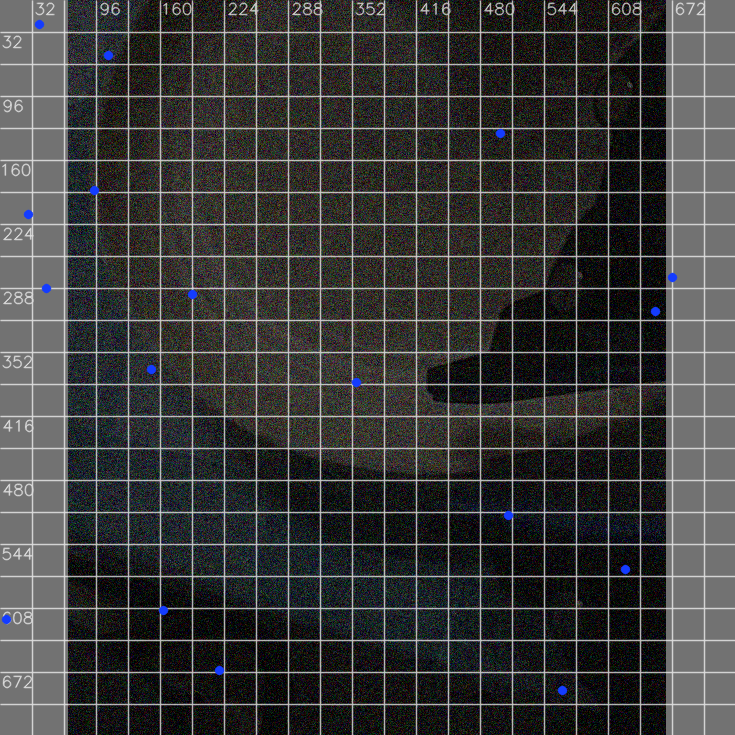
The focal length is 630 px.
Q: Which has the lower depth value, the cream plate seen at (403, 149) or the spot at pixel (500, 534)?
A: The nearer one is the spot at pixel (500, 534).
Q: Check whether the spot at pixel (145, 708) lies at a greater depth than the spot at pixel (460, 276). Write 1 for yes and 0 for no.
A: 1
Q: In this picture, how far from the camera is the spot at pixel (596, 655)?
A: Roughly 69 millimeters from the viewpoint.
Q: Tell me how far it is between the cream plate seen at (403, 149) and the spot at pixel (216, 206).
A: Just about 58 millimeters.
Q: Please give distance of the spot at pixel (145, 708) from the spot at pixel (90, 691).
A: I get 50 millimeters.
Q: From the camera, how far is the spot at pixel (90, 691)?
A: About 395 millimeters from the camera.
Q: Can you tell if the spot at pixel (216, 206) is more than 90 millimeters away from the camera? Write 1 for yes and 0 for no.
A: 1
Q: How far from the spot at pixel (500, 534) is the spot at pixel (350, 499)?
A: Around 85 millimeters.
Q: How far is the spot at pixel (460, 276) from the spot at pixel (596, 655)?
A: It's about 106 millimeters.
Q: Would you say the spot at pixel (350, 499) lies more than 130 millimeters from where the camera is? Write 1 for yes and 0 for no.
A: 1
